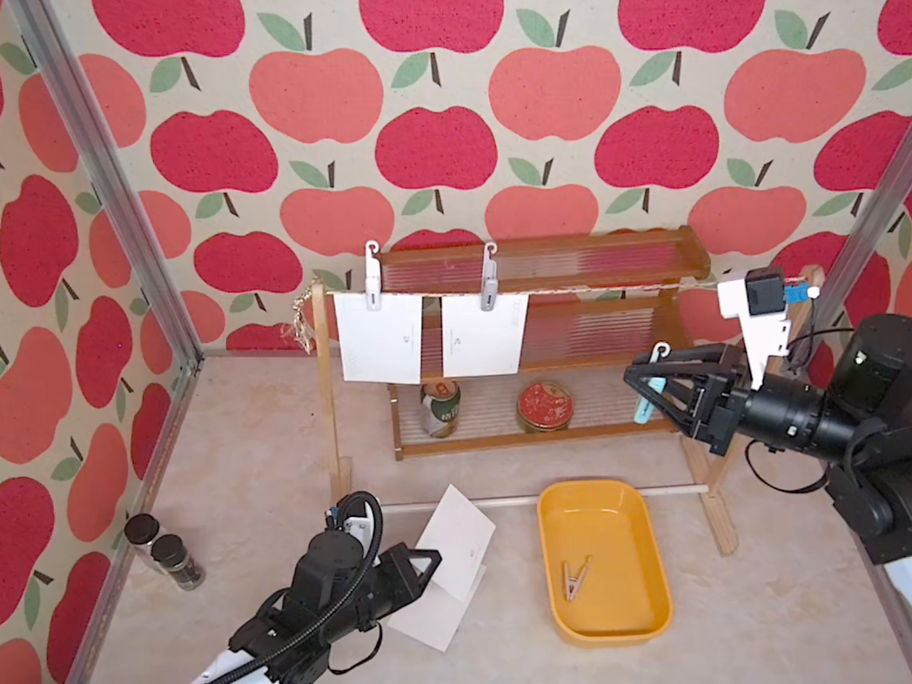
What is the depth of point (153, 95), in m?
0.90
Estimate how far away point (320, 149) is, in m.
0.97
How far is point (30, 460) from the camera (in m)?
0.81
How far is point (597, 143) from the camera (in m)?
0.97
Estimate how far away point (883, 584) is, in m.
0.95
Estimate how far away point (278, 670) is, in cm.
58.4
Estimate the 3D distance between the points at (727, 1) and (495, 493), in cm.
75.5
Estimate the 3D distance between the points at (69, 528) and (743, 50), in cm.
114.2
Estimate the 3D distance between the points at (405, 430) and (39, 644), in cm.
60.1
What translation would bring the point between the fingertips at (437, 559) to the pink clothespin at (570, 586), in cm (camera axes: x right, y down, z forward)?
18.8, 6.0, 9.1
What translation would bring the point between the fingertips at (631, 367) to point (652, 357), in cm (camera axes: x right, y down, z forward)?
1.6, -0.9, -0.9
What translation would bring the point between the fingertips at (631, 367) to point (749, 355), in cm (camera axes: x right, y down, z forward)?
7.4, -0.4, -7.6
